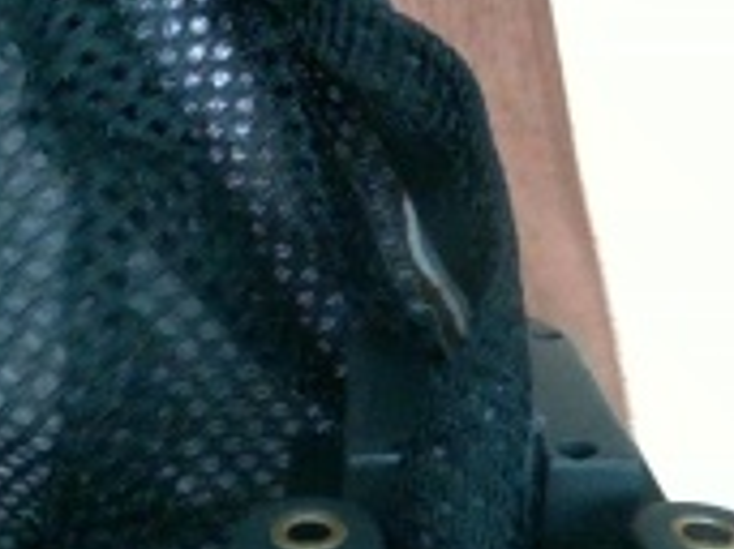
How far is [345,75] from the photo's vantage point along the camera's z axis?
130 mm

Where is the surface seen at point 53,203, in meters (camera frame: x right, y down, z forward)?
(-0.041, -0.009, 0.121)

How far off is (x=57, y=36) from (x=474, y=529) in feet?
0.297

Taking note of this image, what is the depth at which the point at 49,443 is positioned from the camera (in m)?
0.113

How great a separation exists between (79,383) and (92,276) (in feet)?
0.046

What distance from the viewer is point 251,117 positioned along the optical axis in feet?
0.436

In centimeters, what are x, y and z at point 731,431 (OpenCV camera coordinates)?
(7.0, 3.0, 17.8)

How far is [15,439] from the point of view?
0.111 meters

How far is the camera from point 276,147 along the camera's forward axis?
0.436ft

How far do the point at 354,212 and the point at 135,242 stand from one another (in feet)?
0.100

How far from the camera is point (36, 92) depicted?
0.127 metres

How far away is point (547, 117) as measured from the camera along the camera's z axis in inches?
6.86

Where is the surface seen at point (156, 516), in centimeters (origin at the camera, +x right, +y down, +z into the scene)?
(-2.7, 3.1, 11.7)

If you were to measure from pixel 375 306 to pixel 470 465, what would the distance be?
1.94 inches

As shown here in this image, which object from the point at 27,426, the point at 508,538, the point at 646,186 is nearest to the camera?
the point at 508,538

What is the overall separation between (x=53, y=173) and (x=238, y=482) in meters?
0.047

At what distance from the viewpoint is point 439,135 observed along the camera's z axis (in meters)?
0.121

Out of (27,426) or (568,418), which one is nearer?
(568,418)

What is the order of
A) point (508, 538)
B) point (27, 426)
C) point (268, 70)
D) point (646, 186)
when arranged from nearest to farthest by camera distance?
point (508, 538)
point (27, 426)
point (268, 70)
point (646, 186)

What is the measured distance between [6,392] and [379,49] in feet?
0.211

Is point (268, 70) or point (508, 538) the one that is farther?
point (268, 70)

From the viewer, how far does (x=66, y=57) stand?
0.421 ft

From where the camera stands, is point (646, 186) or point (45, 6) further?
point (646, 186)
